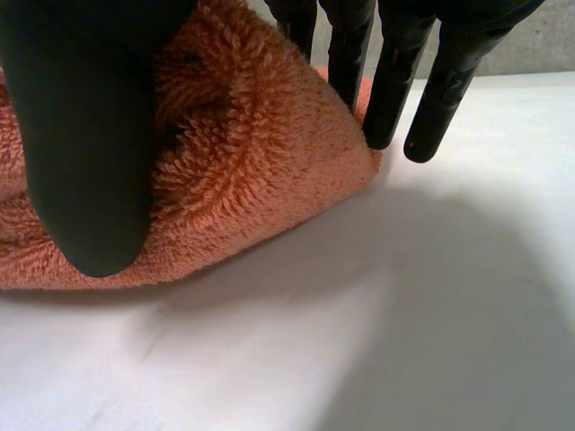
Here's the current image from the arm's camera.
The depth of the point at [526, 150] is 20 centimetres.
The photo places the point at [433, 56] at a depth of 57 centimetres.
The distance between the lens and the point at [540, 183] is 16 centimetres.
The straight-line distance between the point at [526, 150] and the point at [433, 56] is 44 centimetres.
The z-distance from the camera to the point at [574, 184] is 16 centimetres.
